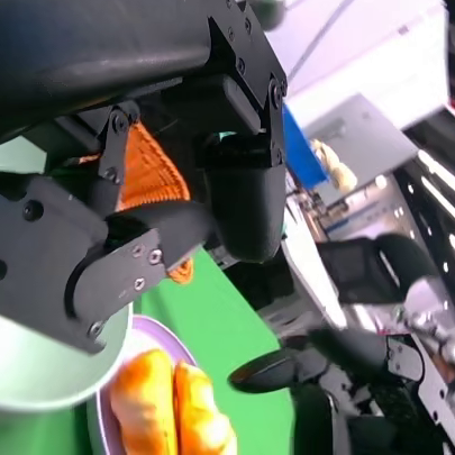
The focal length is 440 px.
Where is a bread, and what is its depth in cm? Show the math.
Pixel: (142, 388)
Edge pixels: (112, 405), (173, 401)
Apparent size = sqrt((173 - 112)^2 + (405 - 401)^2) = 61 px
Physical size ≈ 4.9 cm
Distance = focal length * physical size / apparent size = 440 * 4.9 / 61 = 35.3 cm
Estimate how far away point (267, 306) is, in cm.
161.8
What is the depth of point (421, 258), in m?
1.82
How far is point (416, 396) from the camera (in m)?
0.22
